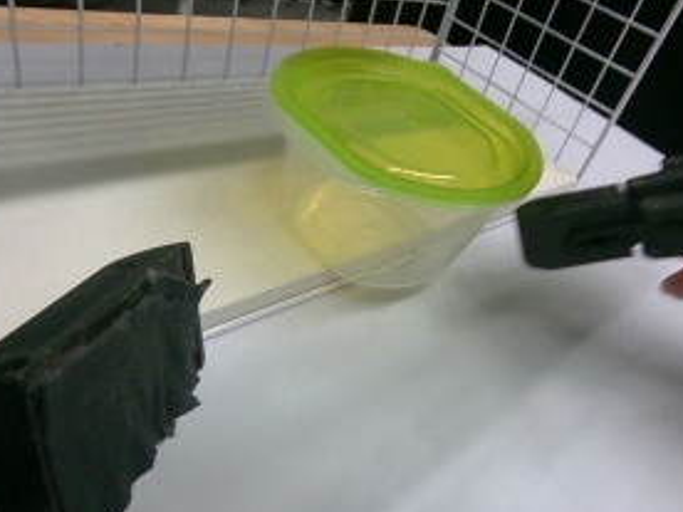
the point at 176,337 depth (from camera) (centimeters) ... 8
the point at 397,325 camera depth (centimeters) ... 23
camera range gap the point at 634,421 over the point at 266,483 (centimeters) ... 5
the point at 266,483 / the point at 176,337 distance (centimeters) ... 10
